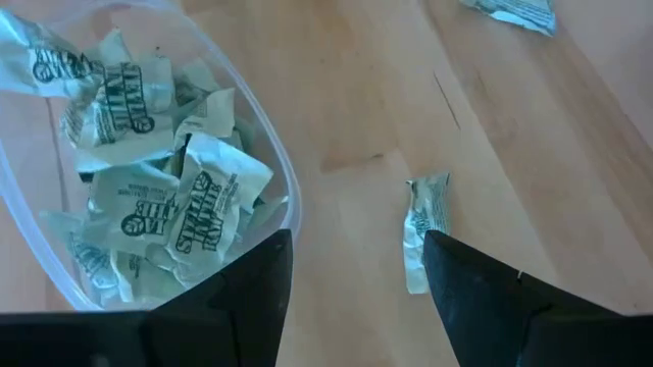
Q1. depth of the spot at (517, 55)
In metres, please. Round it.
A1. 0.19

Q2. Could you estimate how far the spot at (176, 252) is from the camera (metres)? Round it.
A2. 0.12

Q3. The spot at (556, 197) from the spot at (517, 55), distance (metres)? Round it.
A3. 0.08

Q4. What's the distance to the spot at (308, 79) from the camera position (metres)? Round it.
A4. 0.19

